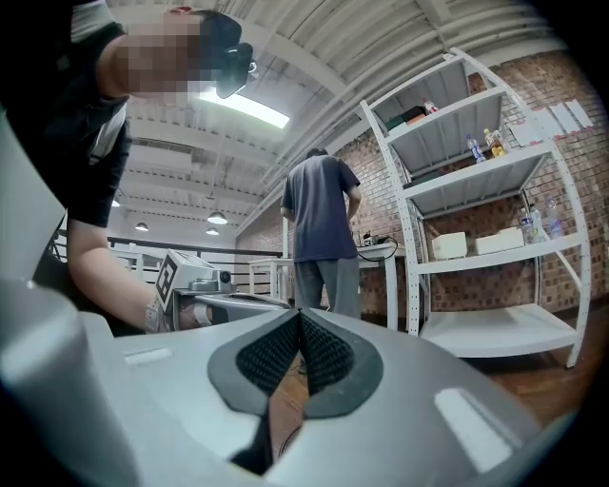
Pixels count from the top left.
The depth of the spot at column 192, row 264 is 6.3 inches.
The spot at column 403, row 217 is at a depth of 27.4 inches.
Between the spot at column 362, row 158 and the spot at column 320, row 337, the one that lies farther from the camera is the spot at column 362, row 158.
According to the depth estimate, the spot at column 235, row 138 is 85.1 inches from the camera.
